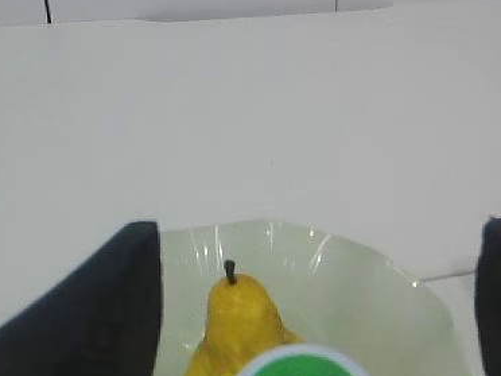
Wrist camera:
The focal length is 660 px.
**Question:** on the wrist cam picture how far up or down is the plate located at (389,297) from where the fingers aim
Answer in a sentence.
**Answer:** That's 157 mm down, gripper frame.

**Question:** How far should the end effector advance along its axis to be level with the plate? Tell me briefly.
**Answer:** 191 mm.

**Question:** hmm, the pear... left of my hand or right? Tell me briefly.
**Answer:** Left!

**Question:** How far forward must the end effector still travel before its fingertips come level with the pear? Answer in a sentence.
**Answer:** I'd say 126 mm.

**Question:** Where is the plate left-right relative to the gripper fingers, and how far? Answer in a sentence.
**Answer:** I'd say 40 mm to the right.

